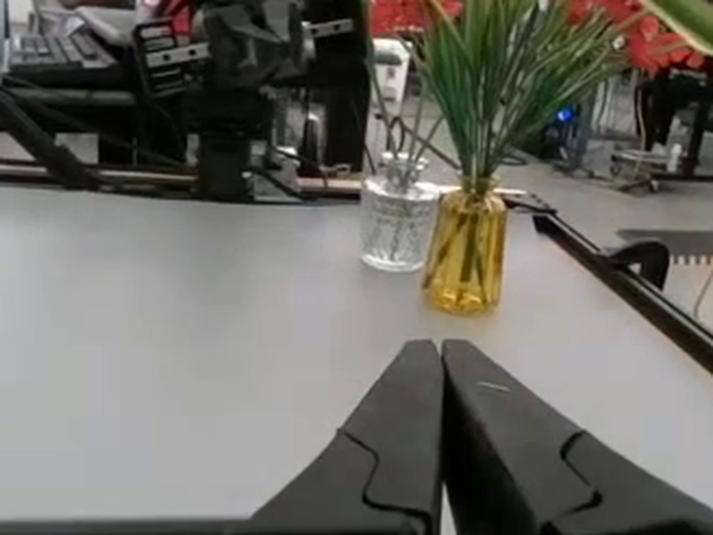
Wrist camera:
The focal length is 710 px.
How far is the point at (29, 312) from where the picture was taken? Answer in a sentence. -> Seen from the camera, the point at (29, 312) lies at a depth of 0.479 m.
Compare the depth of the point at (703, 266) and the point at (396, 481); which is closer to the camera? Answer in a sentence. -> Of the two, the point at (703, 266) and the point at (396, 481), the one nearest the camera is the point at (396, 481).
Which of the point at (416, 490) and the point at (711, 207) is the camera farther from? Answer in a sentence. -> Of the point at (416, 490) and the point at (711, 207), the one with the larger depth is the point at (711, 207).
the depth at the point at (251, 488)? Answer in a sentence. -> Looking through the camera, the point at (251, 488) is about 0.346 m away.
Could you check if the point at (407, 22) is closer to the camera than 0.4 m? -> nope
